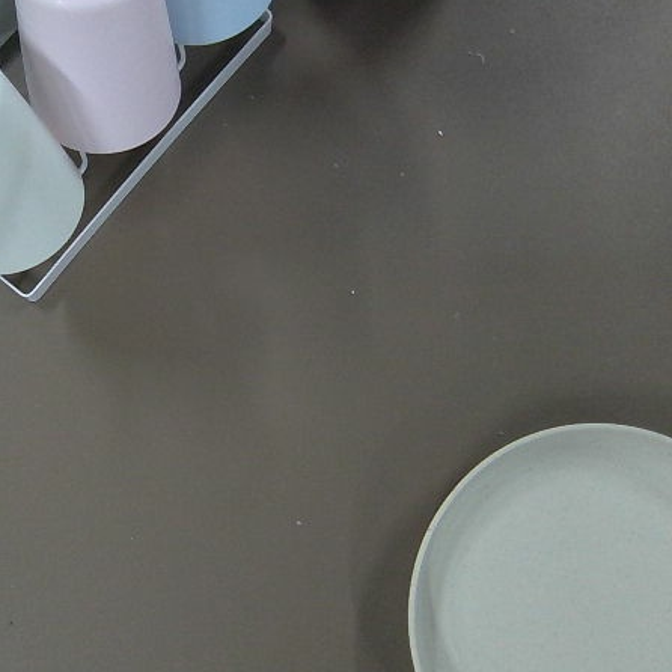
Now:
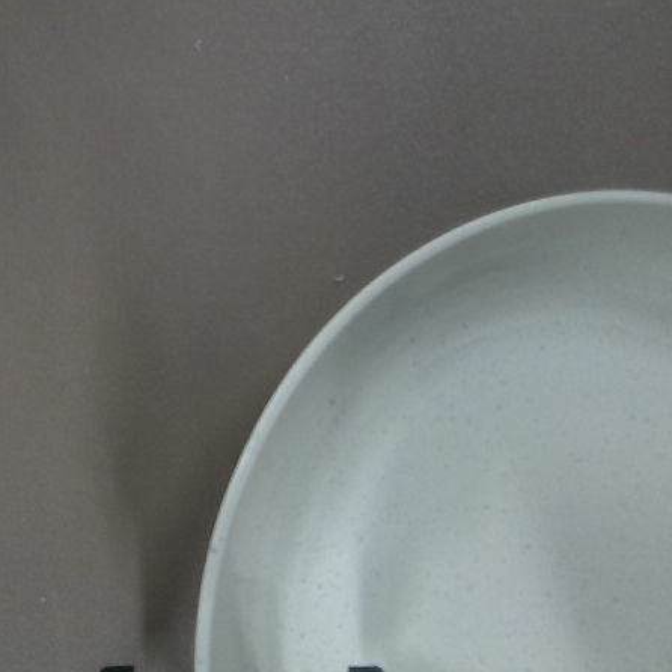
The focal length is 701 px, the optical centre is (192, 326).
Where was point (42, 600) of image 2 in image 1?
[340, 537]
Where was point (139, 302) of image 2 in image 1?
[407, 421]
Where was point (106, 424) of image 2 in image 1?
[382, 469]
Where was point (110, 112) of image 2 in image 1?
[411, 336]
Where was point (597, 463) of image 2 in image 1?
[610, 548]
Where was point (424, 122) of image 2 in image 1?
[555, 370]
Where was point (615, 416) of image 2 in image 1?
[624, 529]
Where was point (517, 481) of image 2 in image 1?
[567, 545]
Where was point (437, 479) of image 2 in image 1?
[528, 534]
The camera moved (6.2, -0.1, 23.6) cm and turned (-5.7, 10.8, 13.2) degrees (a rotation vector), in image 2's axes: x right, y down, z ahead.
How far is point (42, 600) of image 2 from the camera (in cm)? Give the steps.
In image 1: (340, 537)
Lens distortion: small
With the camera's turn undone = (340, 537) rotated by (5.7, -10.8, -13.2) degrees = (239, 436)
Shift in x = 239 - 42 = 197 px
Pixels from centre = 239 - 192 = 47 px
Depth = (focal length · move right - pixels from centre · move ahead) / shift = (701 · 6.2 - 47 · 23.6) / 197 = (4346.2 - 1109.2) / 197 = 3237 / 197 = 16.4 cm
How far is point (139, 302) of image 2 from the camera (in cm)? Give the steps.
In image 1: (407, 421)
Lens distortion: small
With the camera's turn undone = (407, 421) rotated by (5.7, -10.8, -13.2) degrees = (276, 314)
Shift in x = 276 - 139 = 137 px
Pixels from centre = 276 - 192 = 84 px
Depth = (focal length · move right - pixels from centre · move ahead) / shift = (701 · 6.2 - 84 · 23.6) / 137 = (4346.2 - 1982.4) / 137 = 2363.8 / 137 = 17.3 cm
